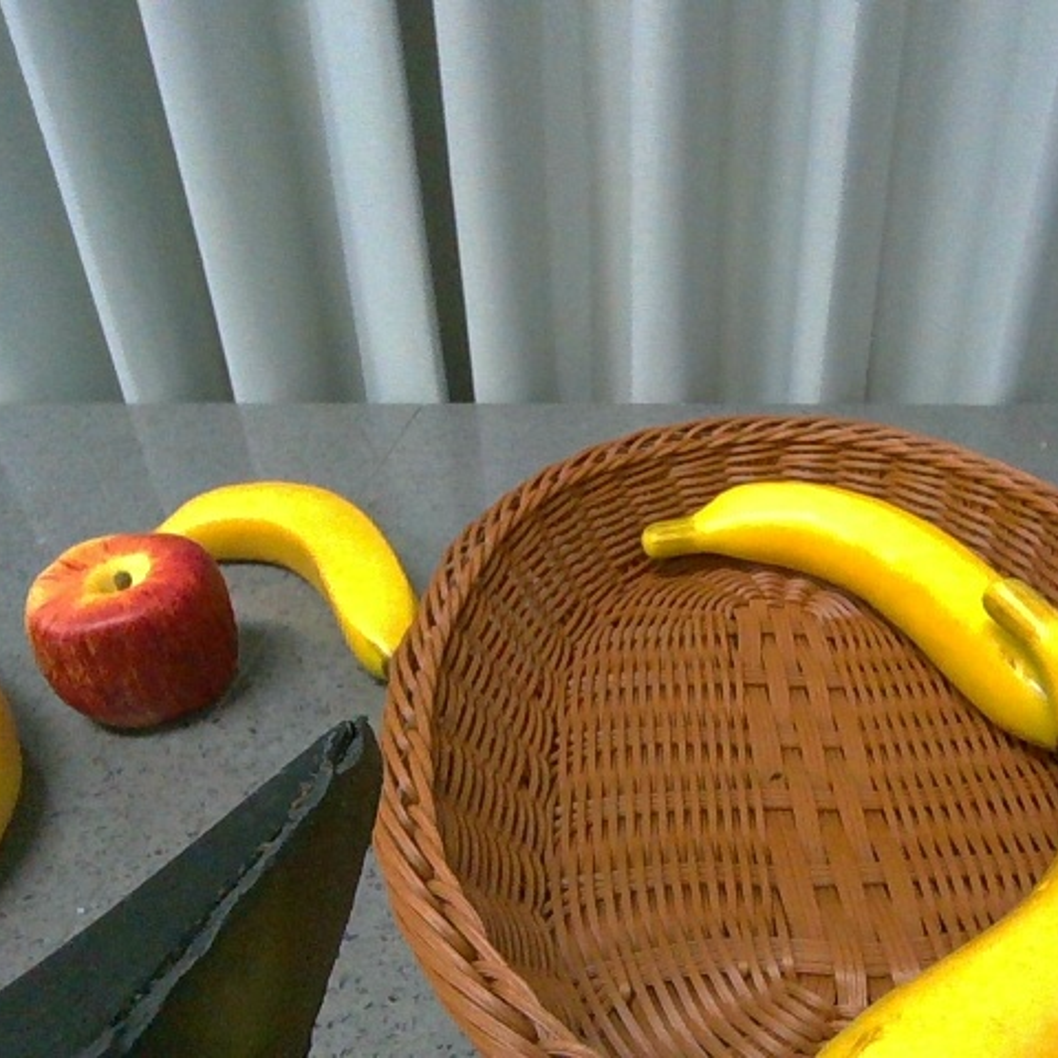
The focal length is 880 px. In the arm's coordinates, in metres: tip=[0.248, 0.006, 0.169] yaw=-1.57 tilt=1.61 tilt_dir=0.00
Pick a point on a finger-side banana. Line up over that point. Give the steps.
Finger-side banana: pixel (1032, 924)
Where the gripper would land: below the image
Gap right in the image ≈ 0.079 m
Gap up in the image ≈ 0.057 m
Image right, in the arm's axes = (cos(yaw), sin(yaw)) = (cos(-1.57), sin(-1.57)) = (0.001, -1.000)
Image up, in the arm's axes = (-sin(yaw), cos(yaw)) = (1.000, 0.001)
Move = gap right × image right + gap up × image up = 0.079 × (0.001, -1.000) + 0.057 × (1.000, 0.001) = (0.057, -0.079) m
Target = tip + move = (0.248, 0.006) + (0.057, -0.079) = (0.305, -0.073) m
Distance to move = √(0.057² + (-0.079)²) = 0.097 m
Lined up before moving (within 0.02 m)? 0.097 ≥ 0.02, so no
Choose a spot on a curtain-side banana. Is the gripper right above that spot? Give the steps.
Curtain-side banana: pixel (880, 565)
Where the gripper would land: below the image
Gap right in the image ≈ 0.088 m
Gap up in the image ≈ 0.232 m
Image right, in the arm's axes = (cos(yaw), sin(yaw)) = (cos(-1.57), sin(-1.57)) = (0.001, -1.000)
Image up, in the arm's axes = (-sin(yaw), cos(yaw)) = (1.000, 0.001)
Move = gap right × image right + gap up × image up = 0.088 × (0.001, -1.000) + 0.232 × (1.000, 0.001) = (0.232, -0.088) m
Target = tip + move = (0.248, 0.006) + (0.232, -0.088) = (0.480, -0.082) m
Distance to move = √(0.232² + (-0.088)²) = 0.248 m
Lined up (within 0.02 m)? 0.248 ≥ 0.02, so no
